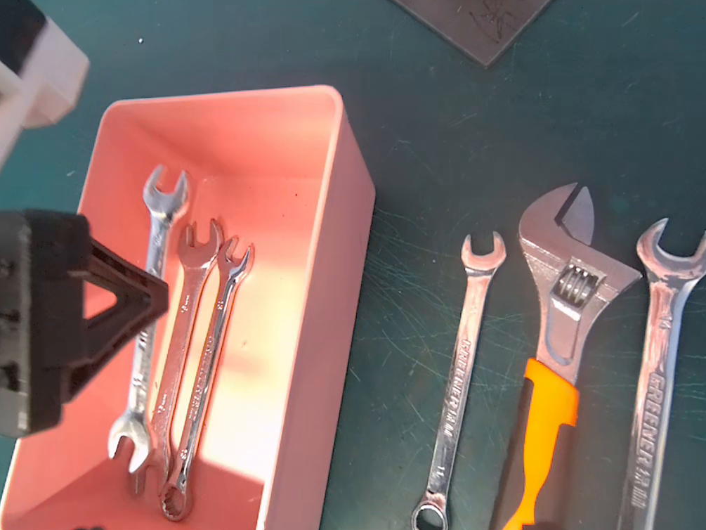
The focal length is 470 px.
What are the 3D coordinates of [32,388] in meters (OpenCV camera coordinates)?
(-0.096, 0.034, 0.129)

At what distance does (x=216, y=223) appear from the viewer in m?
0.325

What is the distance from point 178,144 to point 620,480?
0.961 ft

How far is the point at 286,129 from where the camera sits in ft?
0.844

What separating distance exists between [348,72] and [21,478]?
0.304 meters

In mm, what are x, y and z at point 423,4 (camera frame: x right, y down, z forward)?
(43, -154, 322)

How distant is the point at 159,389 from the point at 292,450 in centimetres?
14.7

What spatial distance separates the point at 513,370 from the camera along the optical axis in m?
0.246

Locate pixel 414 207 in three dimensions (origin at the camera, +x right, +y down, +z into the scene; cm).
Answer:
(3.4, -3.1, 28.6)

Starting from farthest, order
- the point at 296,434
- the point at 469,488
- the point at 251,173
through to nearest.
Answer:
1. the point at 251,173
2. the point at 469,488
3. the point at 296,434

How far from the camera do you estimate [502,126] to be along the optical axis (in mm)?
283

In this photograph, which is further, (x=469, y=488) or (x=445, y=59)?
(x=445, y=59)

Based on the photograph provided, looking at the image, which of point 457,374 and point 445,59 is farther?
point 445,59

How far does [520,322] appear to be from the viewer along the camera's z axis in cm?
25.1

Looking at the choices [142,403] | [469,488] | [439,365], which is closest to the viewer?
[469,488]

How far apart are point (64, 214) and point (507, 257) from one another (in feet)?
0.689

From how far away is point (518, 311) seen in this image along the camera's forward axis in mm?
253

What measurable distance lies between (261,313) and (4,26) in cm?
19.0

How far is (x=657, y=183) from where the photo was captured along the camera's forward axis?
25.0 cm

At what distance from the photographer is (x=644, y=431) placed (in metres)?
0.222

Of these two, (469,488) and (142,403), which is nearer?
(469,488)

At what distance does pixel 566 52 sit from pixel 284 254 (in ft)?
0.626

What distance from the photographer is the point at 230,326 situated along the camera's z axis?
304 millimetres
